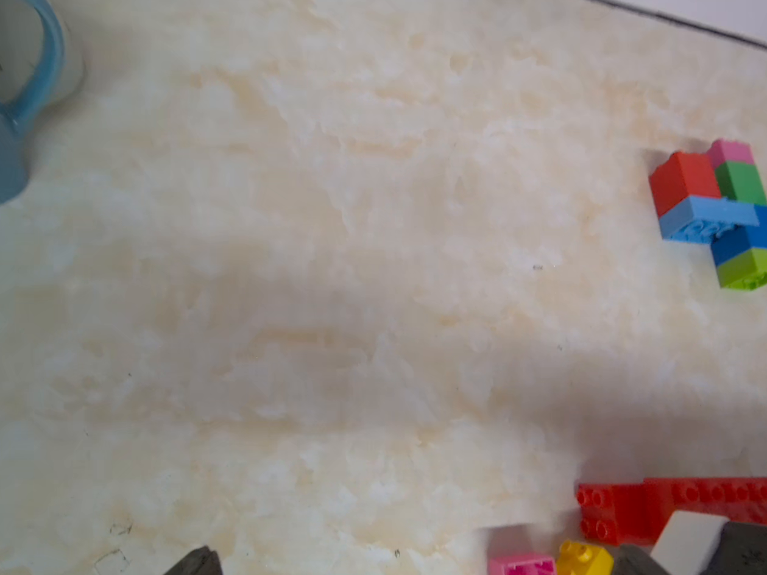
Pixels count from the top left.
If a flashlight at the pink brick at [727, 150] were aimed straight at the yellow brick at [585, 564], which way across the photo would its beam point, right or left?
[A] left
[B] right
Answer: A
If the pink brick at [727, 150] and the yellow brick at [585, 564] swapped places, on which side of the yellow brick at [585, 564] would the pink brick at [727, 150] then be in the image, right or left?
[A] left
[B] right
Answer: A
